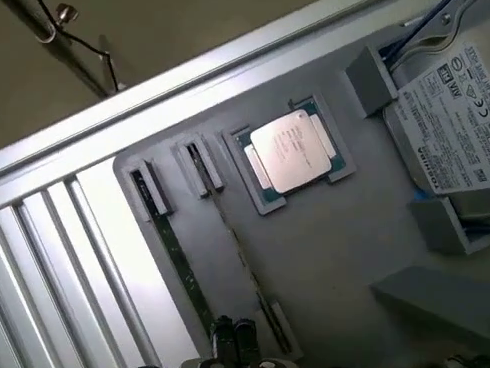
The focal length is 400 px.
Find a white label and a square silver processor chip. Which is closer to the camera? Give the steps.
White label: at (452, 113), depth: about 17.7 cm
Square silver processor chip: at (287, 144), depth: about 23.5 cm
Compare the depths: 17.7 < 23.5
Closer: white label
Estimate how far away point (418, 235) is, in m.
0.24
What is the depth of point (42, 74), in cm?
109.8
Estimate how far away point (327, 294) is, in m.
0.25
